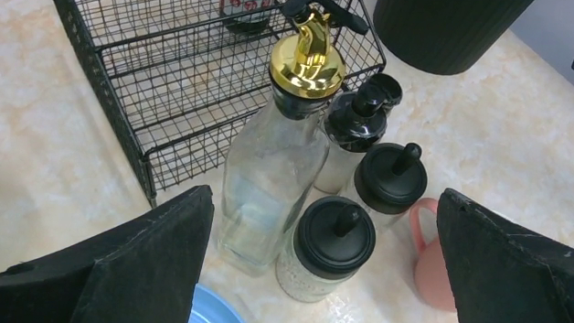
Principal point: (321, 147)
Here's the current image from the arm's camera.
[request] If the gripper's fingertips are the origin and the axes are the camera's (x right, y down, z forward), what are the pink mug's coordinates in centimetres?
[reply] 10.5, 10.4, 22.3
